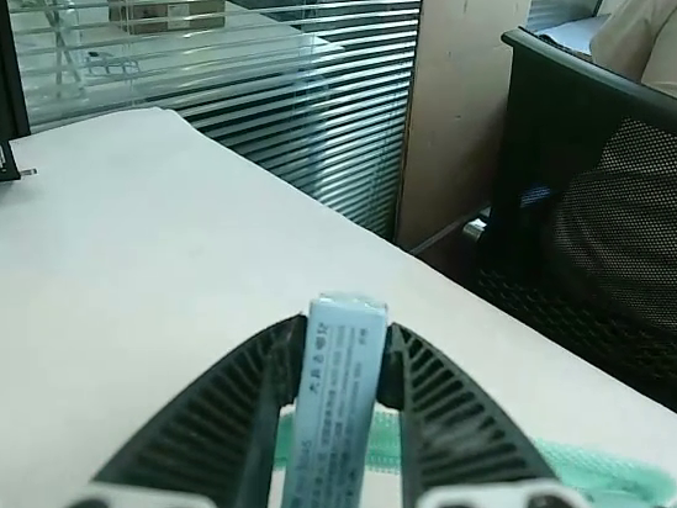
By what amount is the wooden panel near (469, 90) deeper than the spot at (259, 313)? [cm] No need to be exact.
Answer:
91
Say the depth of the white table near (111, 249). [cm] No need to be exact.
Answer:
51
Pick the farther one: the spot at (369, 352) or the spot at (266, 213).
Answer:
spot at (266, 213)
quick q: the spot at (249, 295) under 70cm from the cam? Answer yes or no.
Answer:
yes
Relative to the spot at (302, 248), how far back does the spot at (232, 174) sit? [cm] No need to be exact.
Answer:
10
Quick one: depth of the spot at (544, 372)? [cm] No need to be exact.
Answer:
46
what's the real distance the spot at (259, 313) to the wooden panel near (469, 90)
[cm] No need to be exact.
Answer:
109
